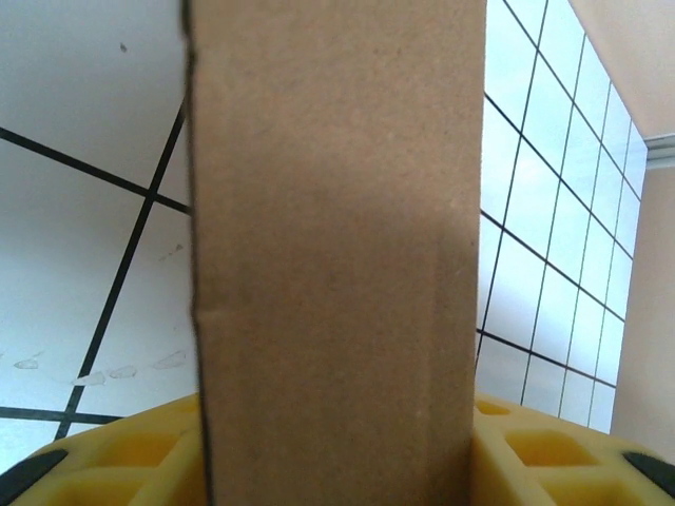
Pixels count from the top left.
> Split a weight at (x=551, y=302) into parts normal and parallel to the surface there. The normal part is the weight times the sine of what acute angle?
90 deg
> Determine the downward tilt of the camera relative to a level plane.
50 deg
